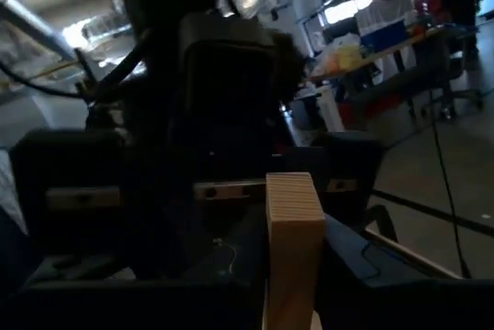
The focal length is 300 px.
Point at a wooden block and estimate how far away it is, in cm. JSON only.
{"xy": [296, 225], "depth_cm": 7.5}
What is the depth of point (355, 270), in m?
0.064
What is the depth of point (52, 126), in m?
4.246
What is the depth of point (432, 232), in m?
1.847
